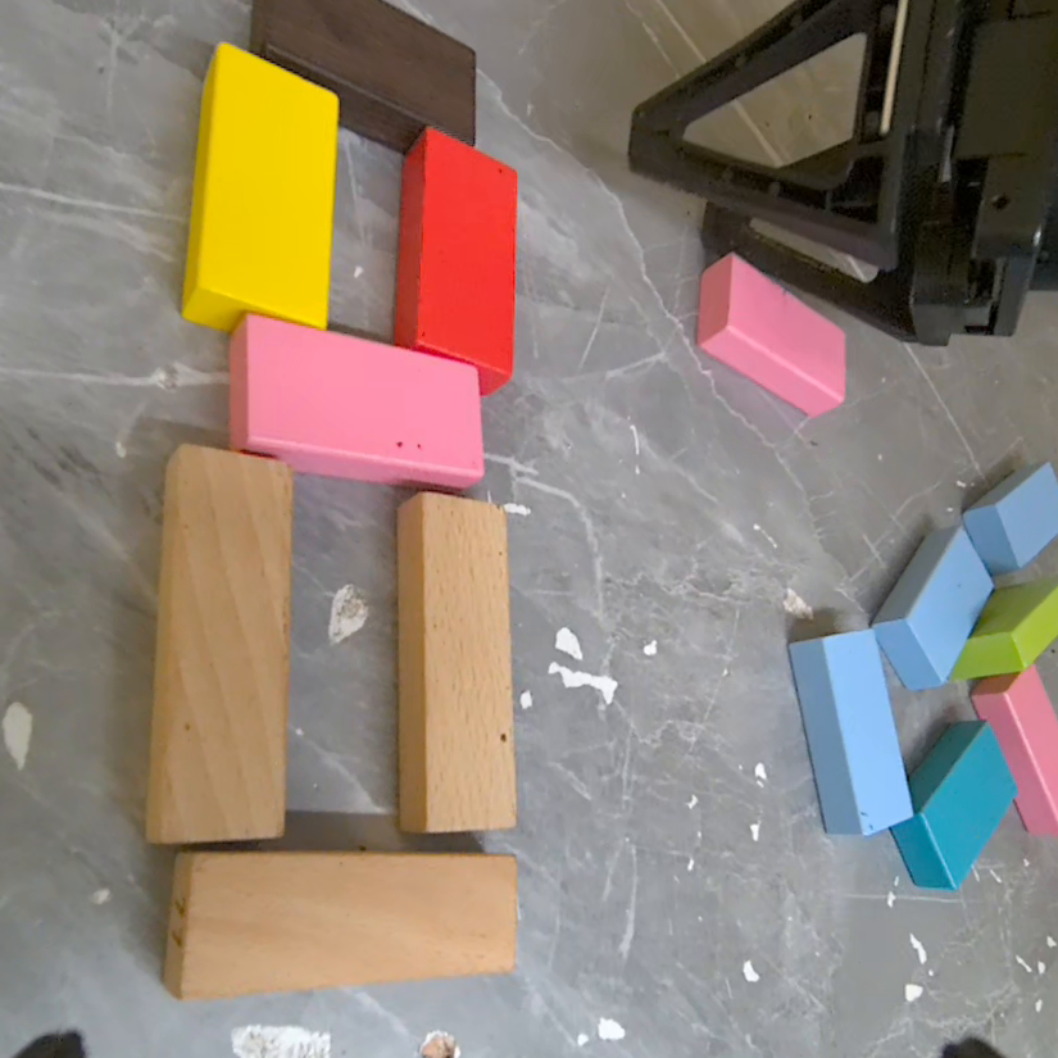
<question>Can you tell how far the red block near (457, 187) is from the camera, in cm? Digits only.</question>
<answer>22.7</answer>
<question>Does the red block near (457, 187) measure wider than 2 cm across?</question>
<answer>Yes.</answer>
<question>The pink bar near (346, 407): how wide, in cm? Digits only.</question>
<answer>3.1</answer>
